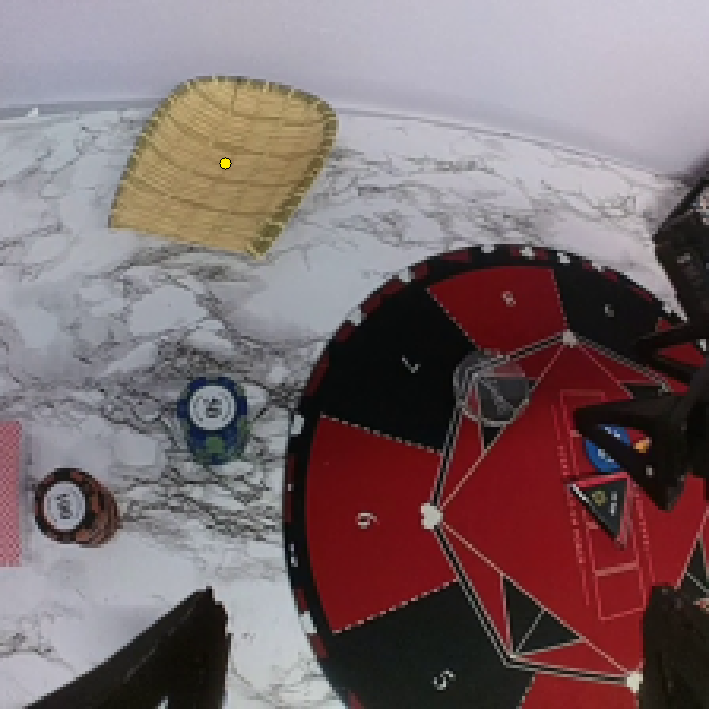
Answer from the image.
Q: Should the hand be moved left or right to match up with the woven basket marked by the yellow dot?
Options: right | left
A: left
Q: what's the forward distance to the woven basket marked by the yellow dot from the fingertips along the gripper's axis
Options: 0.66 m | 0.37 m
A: 0.37 m
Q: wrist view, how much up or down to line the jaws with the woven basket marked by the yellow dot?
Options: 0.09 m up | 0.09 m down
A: 0.09 m up
